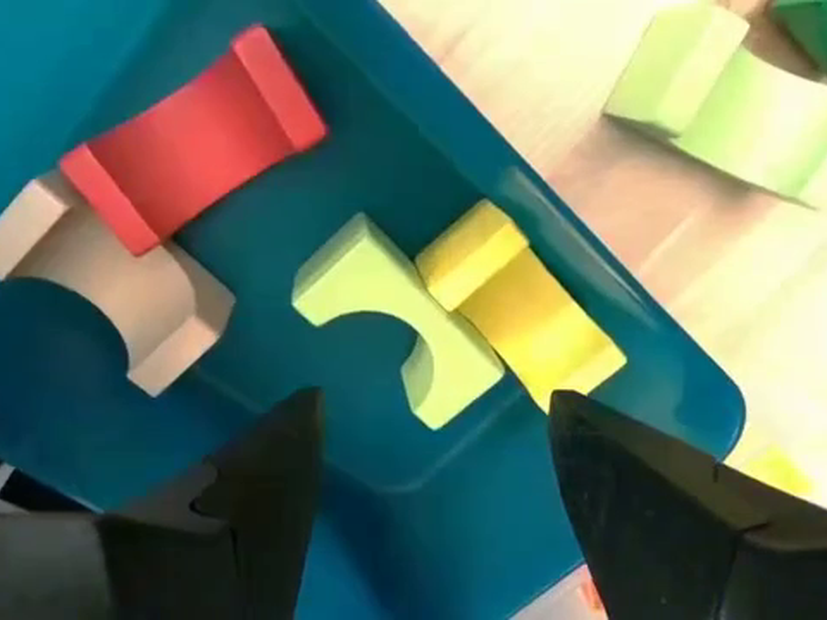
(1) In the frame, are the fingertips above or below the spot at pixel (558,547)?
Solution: Above
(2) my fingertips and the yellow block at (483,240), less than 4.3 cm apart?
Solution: No
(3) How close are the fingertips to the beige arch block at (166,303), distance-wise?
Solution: 8.7 cm
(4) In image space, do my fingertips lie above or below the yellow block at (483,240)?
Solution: Below
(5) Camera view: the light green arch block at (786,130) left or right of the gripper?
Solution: Right
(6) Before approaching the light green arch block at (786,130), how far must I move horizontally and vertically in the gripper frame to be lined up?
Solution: Right by 10.5 cm and up by 5.1 cm
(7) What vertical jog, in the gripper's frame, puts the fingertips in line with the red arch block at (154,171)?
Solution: Up by 4.2 cm
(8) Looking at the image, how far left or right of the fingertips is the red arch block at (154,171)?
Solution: Left by 6.5 cm
